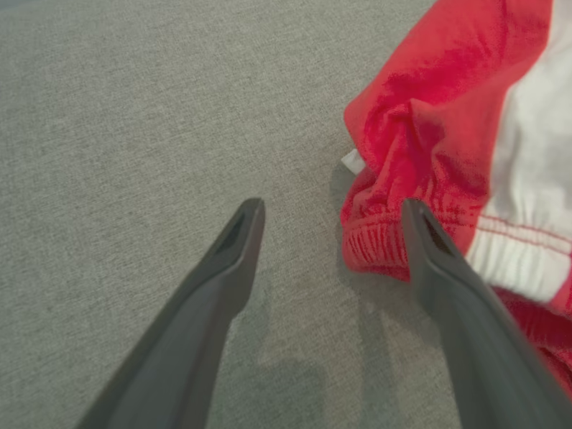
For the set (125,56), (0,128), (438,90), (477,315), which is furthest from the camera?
(125,56)

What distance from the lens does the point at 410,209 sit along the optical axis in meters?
0.09

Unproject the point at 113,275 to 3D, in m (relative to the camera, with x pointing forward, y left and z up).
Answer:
(0.167, 0.077, -0.027)

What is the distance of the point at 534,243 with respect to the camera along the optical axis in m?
0.08

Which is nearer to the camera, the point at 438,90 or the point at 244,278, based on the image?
the point at 244,278

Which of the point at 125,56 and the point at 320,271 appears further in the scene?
the point at 125,56

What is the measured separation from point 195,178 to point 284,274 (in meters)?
0.07

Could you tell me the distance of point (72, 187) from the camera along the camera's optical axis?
183mm

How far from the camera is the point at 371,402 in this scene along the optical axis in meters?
0.15

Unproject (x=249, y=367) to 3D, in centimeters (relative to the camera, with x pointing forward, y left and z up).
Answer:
(15.4, 1.5, -6.4)

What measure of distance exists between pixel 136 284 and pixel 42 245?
0.163 feet

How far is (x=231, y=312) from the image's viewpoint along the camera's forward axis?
83mm

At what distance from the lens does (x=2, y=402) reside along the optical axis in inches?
5.88

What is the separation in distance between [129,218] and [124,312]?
1.74 inches

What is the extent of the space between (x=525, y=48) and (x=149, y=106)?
0.18 metres

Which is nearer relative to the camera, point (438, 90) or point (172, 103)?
point (438, 90)

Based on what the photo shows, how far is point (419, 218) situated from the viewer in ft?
0.30

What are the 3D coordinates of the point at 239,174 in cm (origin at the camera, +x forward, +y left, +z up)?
(18.5, 2.3, 2.1)

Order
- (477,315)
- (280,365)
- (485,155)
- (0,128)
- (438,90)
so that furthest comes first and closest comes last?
1. (0,128)
2. (280,365)
3. (438,90)
4. (485,155)
5. (477,315)

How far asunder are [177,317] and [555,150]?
0.310 ft

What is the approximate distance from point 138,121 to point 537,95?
0.19 metres

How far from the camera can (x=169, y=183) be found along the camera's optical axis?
0.18 metres

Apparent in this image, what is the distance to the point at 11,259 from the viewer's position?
17.0 centimetres
